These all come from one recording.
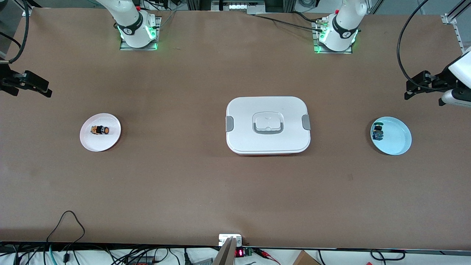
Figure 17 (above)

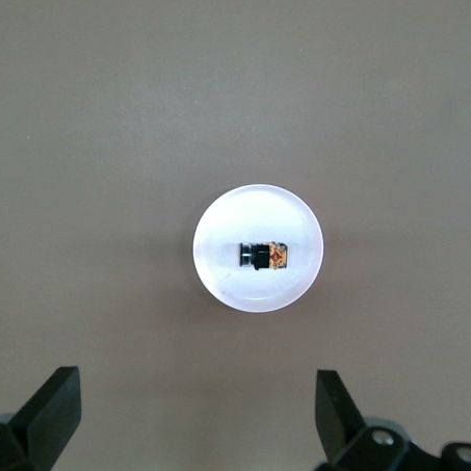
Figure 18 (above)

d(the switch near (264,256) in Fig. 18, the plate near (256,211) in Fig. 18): 67 millimetres.
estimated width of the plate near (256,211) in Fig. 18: 187 millimetres.
